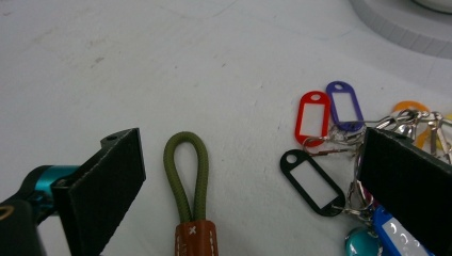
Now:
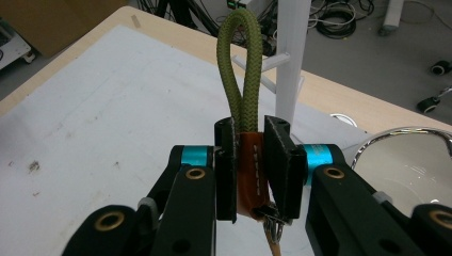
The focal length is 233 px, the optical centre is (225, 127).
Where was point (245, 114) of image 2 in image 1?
moved
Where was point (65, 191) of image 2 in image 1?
[45, 10]
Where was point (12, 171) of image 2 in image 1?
out of view
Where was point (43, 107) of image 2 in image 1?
out of view
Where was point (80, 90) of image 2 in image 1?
out of view
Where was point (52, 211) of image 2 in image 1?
[26, 25]
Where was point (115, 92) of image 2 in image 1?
out of view
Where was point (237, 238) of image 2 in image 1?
[259, 32]
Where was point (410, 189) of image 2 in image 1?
out of view
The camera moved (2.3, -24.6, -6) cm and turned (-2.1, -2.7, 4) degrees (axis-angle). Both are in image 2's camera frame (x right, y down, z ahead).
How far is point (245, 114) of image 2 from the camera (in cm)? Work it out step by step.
Same point in image 1: it moved, so can't triangulate
Depth ≈ 10.6 cm
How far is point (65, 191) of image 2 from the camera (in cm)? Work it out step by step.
Same point in image 1: (45, 10)
Lens distortion: small
With the camera's turn undone = (45, 10) rotated by (2.1, 2.7, -4) degrees = (51, 16)
Shift in y = 16 - 191 = -175 px
Pixels from centre = 16 - 127 = -111 px
Depth = (focal length · move down - pixels from centre · move ahead) / shift = (233 · (-24.6) - (-111) · (-6)) / (-175) = (-5731.8 - 666) / (-175) = -6397.8 / (-175) = 36.6 cm
